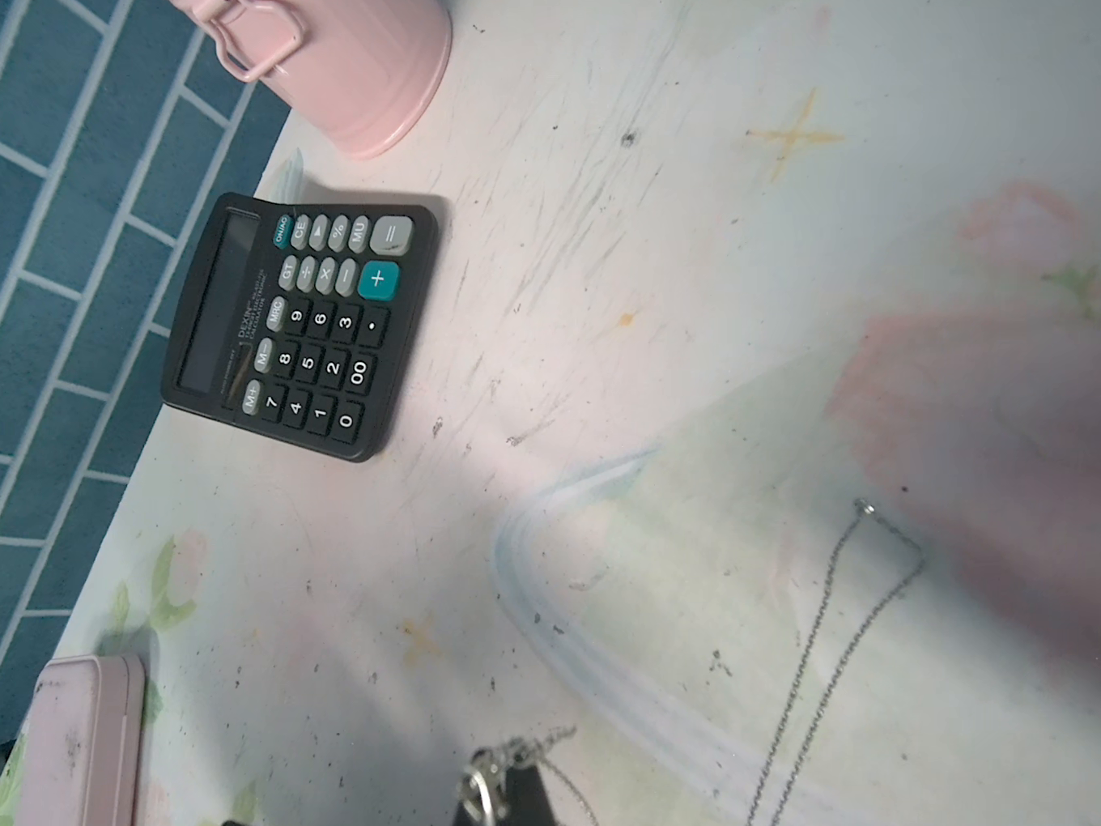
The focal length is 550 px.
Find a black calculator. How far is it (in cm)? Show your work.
Pixel: (307, 281)
Edge pixels: (263, 434), (327, 205)
Apparent size = √((327 − 263)² + (434 − 205)²) = 238 px
Actual size ≈ 11.7 cm
Distance from the camera = focal length × actual size / apparent size = 550 × 11.7 / 238 = 27.0 cm
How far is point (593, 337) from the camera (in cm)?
21.1
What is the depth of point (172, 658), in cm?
32.7
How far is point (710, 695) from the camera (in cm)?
16.5
